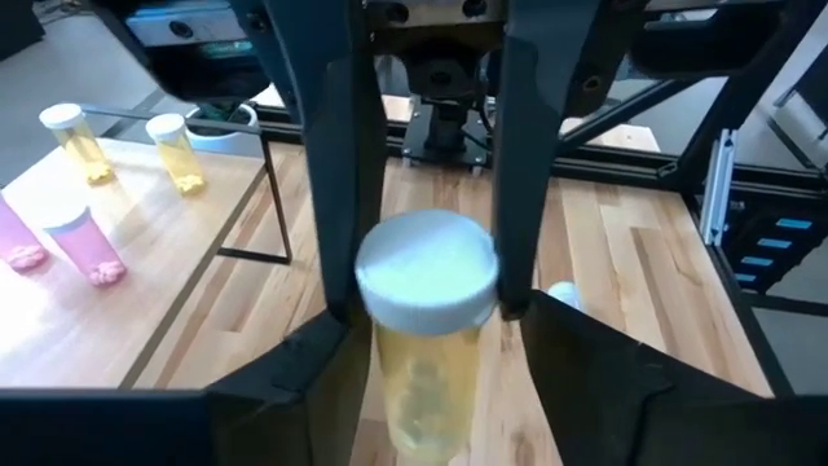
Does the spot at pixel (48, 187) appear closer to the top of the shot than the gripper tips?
Yes.

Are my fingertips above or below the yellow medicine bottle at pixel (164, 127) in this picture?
Below.

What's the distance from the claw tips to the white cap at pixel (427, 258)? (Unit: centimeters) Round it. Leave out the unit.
2

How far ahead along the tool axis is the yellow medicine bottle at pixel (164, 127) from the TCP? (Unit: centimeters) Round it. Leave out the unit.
24

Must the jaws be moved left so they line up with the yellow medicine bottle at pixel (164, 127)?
Yes.

